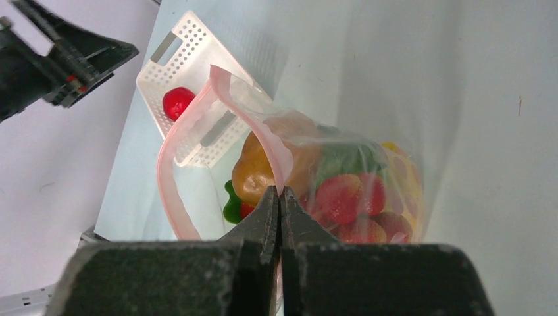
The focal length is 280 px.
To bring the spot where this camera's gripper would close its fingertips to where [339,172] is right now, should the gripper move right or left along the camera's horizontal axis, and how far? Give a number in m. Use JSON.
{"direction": "right", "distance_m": 0.048}

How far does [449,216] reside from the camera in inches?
14.30

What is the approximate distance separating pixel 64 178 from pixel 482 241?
889 mm

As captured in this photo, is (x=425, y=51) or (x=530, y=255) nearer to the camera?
(x=530, y=255)

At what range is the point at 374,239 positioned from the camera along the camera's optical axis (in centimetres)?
24.0

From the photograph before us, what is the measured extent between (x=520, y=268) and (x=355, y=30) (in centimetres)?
41.4

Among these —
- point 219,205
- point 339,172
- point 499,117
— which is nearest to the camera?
point 339,172

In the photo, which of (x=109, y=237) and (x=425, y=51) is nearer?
(x=425, y=51)

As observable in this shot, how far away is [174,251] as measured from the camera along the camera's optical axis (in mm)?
34

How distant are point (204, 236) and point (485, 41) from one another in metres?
0.56

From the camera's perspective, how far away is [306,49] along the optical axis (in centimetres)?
53.5

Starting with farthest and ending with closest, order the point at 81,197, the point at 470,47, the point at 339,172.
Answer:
1. the point at 81,197
2. the point at 470,47
3. the point at 339,172

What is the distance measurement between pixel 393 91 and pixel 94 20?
76.9cm

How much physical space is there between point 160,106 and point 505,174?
634 millimetres

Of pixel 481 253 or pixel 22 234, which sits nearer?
pixel 481 253

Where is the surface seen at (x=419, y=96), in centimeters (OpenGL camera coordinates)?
(20.3, 9.2, -41.4)

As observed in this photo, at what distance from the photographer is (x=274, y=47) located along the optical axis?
57.6 cm

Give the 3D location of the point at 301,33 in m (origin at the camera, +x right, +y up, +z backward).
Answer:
(0.040, 0.244, -0.547)

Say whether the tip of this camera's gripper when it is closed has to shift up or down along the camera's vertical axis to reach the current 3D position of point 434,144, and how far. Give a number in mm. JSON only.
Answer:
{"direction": "up", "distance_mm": 38}

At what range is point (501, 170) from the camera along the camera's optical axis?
1.137 feet

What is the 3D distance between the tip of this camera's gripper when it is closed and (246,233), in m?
0.07

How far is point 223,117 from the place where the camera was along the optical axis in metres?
0.49

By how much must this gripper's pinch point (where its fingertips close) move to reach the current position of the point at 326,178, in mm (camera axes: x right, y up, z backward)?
(36, 2, -72)

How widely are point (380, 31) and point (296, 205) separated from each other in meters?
0.45

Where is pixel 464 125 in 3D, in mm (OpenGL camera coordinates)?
(246, 45, -377)

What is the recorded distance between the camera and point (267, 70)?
57.1 cm

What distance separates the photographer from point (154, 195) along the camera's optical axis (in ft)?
2.17
